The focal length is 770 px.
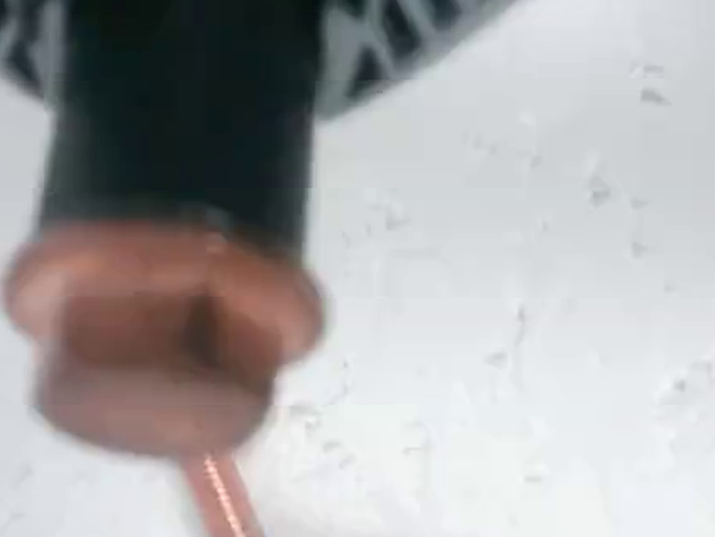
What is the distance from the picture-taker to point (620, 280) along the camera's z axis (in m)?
0.235

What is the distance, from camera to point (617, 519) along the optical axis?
0.728ft

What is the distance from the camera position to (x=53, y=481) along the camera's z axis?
0.771 ft

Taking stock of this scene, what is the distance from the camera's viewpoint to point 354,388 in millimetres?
233

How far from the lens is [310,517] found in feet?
0.720

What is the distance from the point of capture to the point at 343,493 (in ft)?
0.730
